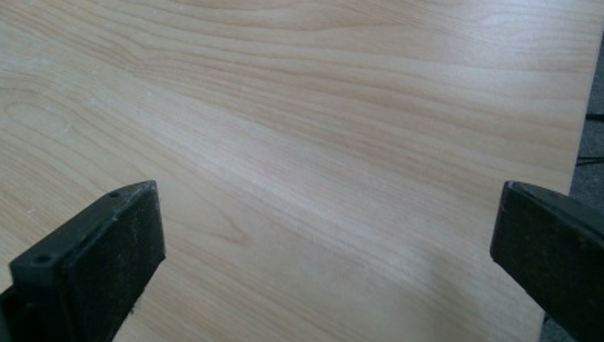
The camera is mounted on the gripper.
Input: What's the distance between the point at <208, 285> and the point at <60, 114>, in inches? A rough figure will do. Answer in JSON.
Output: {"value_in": 5}
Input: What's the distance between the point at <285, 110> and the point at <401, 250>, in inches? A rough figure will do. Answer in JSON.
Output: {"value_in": 3}
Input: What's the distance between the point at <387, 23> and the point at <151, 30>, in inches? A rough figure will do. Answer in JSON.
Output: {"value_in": 5}
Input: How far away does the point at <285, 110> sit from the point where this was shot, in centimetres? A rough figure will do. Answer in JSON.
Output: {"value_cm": 16}
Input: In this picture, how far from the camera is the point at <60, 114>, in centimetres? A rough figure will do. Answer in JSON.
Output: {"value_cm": 17}
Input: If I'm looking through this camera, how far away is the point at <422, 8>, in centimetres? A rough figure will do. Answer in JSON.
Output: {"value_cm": 18}
